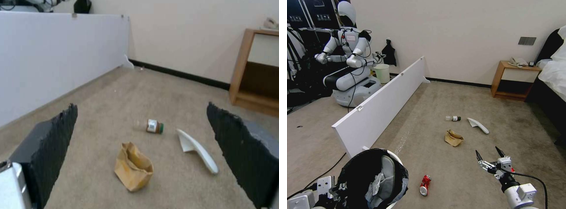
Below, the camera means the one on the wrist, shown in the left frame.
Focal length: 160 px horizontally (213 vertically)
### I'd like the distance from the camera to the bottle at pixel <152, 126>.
about 88.2 centimeters

